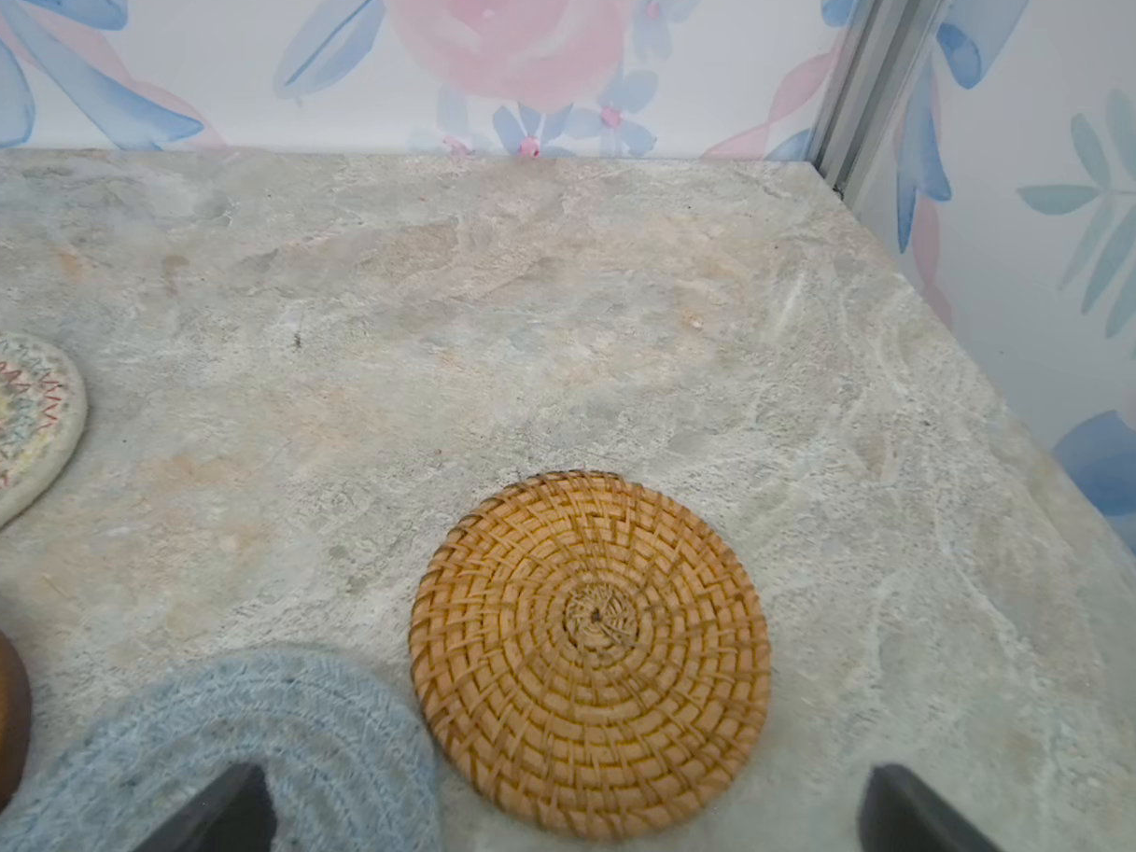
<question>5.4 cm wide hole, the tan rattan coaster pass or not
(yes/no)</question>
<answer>no</answer>
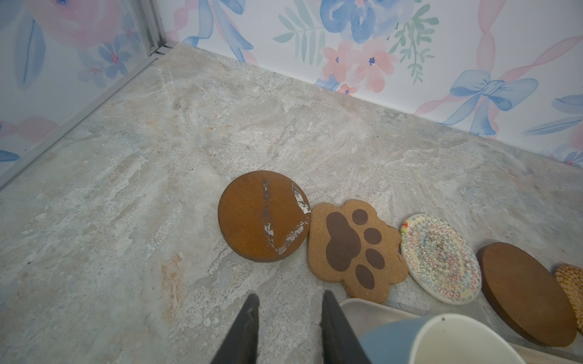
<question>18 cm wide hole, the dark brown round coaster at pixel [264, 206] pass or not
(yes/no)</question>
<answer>yes</answer>
